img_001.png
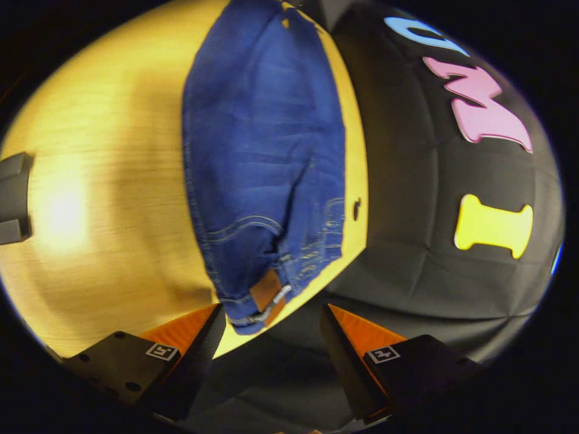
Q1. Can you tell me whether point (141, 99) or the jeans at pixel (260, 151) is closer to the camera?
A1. point (141, 99)

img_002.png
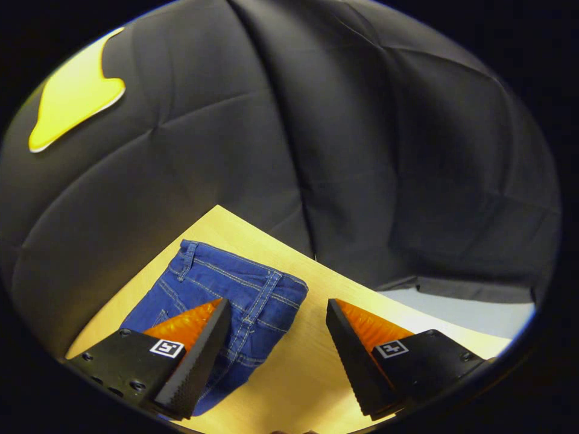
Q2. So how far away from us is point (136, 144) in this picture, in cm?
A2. 20

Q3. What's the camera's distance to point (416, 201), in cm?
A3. 38

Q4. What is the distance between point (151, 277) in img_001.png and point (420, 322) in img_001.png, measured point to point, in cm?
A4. 74

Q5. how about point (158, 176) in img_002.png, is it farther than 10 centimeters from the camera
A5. Yes.

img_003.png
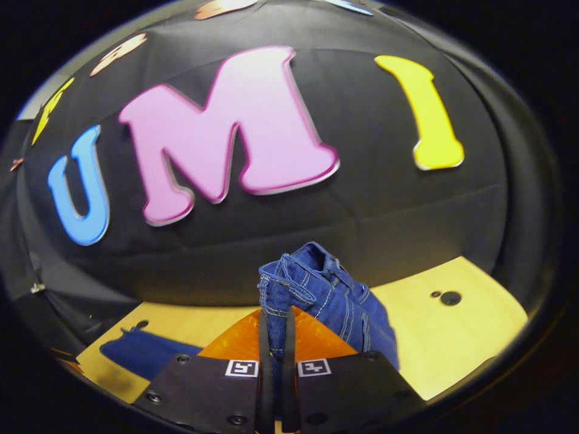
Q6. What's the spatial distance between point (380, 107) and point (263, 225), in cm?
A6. 27

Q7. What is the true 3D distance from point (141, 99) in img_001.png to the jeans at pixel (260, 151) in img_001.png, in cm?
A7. 12

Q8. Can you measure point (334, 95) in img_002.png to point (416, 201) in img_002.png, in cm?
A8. 32

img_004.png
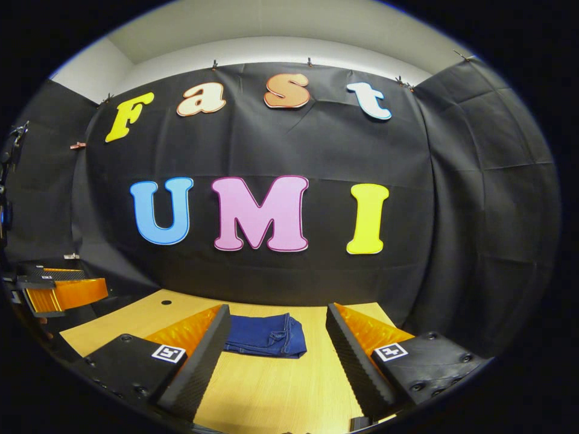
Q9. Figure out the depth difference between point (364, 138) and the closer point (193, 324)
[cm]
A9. 50

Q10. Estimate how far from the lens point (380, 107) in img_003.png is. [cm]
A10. 22

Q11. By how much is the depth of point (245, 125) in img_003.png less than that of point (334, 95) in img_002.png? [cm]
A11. 9

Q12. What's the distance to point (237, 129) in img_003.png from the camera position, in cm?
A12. 23

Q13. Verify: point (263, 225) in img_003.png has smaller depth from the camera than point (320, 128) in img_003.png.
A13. No.

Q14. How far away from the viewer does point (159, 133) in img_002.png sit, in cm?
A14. 22

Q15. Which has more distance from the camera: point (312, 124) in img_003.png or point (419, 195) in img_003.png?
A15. point (419, 195) in img_003.png

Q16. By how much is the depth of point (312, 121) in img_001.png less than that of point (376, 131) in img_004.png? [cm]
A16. 35

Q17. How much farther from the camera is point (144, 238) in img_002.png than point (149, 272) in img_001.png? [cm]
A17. 16

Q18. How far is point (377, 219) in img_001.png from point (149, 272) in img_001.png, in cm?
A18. 59

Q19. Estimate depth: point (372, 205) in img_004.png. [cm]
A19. 61

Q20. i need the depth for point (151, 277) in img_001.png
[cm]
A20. 11

